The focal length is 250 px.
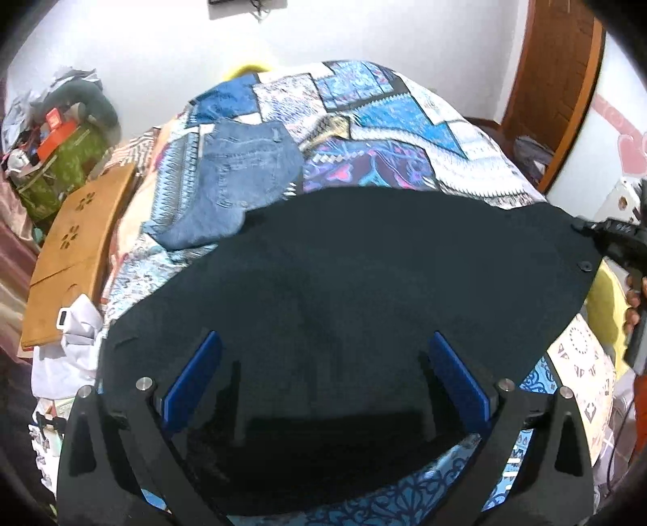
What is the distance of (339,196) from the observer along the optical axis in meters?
0.230

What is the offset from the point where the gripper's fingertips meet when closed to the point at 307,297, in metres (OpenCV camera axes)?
(-0.011, -0.011, 0.034)

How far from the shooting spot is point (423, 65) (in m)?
1.217

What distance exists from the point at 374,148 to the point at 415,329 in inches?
10.32

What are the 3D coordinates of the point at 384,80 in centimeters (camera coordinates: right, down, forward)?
(16.2, -49.1, 53.3)

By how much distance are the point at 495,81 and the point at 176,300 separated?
2.528 meters

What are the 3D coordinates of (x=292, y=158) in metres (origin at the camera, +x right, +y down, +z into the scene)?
(-0.056, -0.180, 0.409)

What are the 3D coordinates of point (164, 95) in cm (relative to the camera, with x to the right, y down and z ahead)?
(-92.1, -95.2, 96.2)

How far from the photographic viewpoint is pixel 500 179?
1.221 ft

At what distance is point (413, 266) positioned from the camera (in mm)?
176

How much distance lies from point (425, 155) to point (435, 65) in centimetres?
161.9

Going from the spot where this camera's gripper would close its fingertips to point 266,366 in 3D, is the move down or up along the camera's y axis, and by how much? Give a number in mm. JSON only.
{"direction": "down", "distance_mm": 29}

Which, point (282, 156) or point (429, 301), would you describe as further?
point (282, 156)

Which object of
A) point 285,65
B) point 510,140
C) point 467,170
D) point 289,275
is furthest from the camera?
point 510,140

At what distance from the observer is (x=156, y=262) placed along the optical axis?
29.0cm

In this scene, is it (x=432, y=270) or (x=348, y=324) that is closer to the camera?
(x=348, y=324)

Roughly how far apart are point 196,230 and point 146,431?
33.5 cm

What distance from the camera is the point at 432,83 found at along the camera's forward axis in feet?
4.410

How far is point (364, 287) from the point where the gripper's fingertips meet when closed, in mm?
48

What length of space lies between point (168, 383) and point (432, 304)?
0.156 m

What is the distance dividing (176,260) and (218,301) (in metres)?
0.181

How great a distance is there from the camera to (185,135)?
463mm

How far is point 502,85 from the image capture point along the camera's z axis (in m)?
1.356

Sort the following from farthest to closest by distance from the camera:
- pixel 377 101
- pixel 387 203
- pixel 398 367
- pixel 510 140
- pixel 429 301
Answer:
1. pixel 510 140
2. pixel 377 101
3. pixel 387 203
4. pixel 429 301
5. pixel 398 367

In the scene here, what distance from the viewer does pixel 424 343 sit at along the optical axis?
0.454 ft

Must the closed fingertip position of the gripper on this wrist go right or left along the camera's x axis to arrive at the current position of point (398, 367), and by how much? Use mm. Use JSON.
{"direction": "right", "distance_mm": 42}

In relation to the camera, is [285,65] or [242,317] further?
[285,65]
